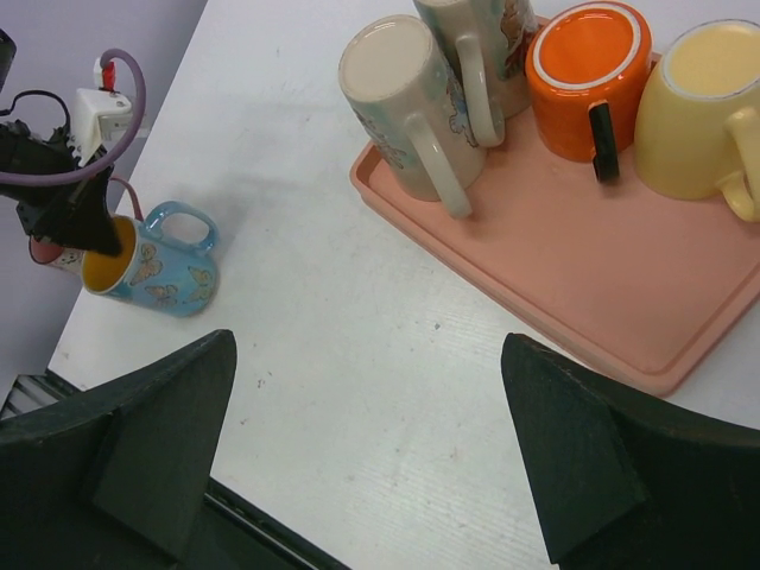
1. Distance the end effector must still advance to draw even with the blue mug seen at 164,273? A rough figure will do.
240 millimetres.
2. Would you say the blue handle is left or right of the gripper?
Left.
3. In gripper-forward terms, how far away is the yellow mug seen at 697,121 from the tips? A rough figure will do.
172 millimetres.
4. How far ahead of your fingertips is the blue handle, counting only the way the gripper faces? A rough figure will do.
277 millimetres.
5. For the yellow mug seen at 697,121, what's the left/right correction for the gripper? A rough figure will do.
195 millimetres right.
